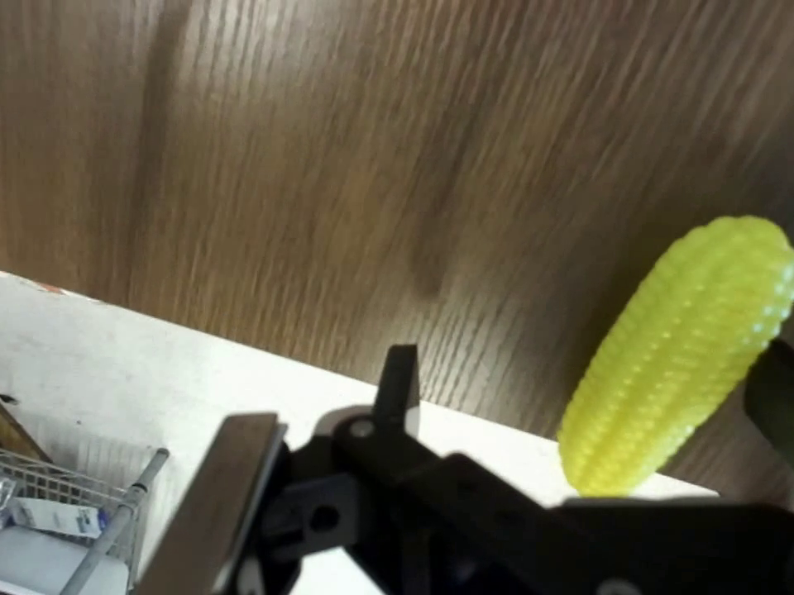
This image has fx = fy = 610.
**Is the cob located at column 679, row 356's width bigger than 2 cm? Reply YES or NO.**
YES

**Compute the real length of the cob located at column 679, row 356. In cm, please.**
8.7

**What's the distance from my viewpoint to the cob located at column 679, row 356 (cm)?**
14.7

